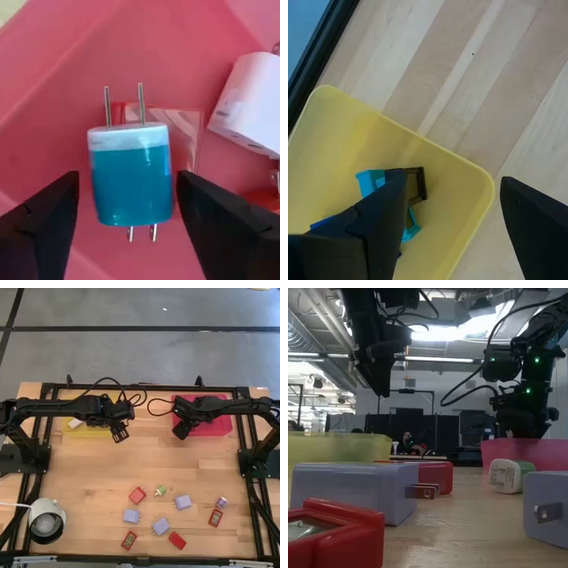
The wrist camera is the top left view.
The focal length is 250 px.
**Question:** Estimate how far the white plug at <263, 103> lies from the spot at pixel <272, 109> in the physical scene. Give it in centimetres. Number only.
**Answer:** 0.6

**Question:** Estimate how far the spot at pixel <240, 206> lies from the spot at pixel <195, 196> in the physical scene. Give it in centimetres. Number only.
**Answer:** 1.8

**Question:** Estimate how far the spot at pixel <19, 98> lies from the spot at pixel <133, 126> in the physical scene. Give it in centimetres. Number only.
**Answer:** 6.5

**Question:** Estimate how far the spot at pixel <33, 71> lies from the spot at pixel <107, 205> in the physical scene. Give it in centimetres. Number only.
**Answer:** 7.9

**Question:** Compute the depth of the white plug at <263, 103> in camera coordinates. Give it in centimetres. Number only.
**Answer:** 13.5

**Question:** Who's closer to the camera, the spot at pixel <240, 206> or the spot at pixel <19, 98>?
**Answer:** spot at pixel <240, 206>

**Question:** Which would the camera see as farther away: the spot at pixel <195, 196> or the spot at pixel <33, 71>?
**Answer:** spot at pixel <33, 71>

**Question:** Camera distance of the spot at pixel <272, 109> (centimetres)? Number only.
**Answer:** 13.7

